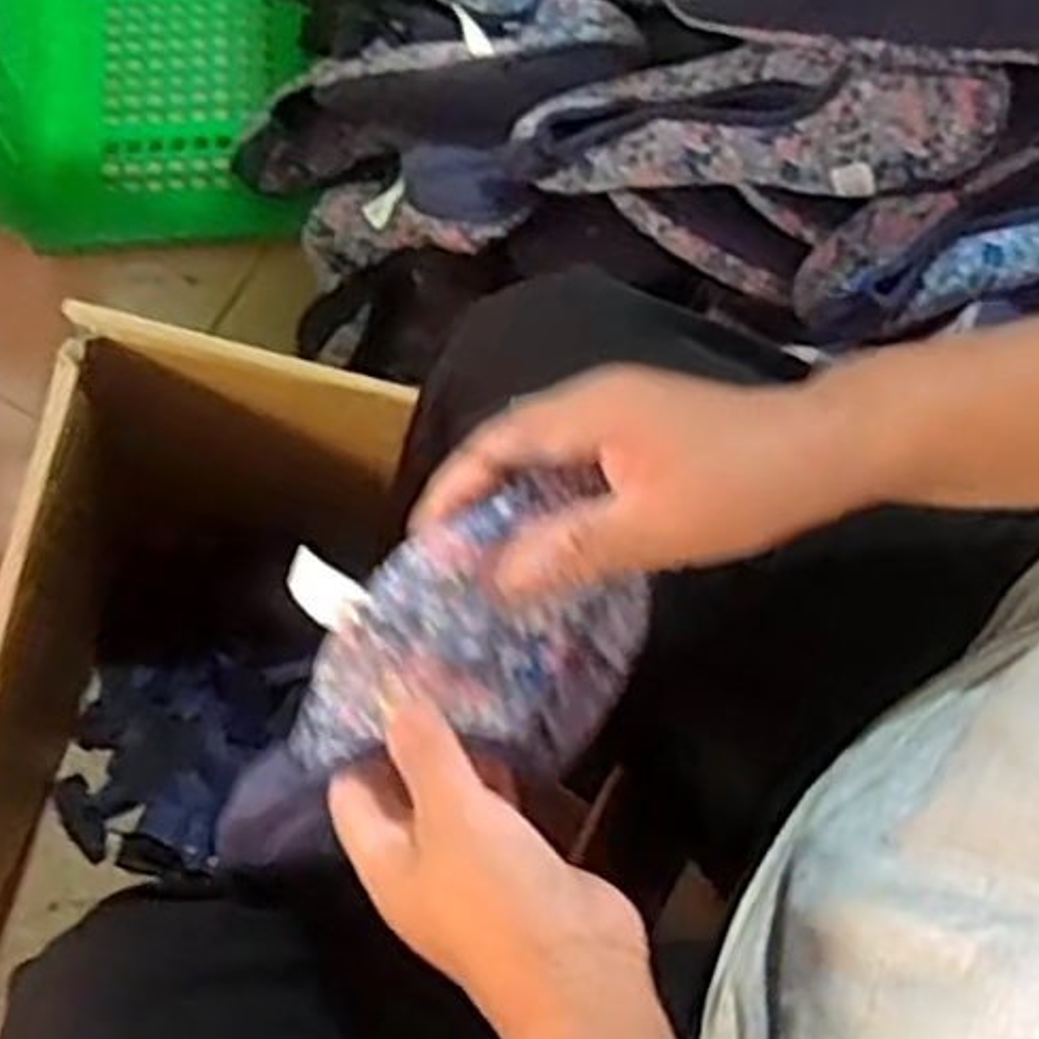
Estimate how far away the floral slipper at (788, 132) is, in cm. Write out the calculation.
Opposite edges: (520, 119), (1005, 126)
True size across the view ≈ 26.7 cm
Size in the image = √((1005 - 520)² + (126 - 119)²) = 485 px
Focal length ≈ 1340 px
Distance from the camera = focal length · true size / size in the image = 1340 · 26.7 / 485 = 73.8 cm
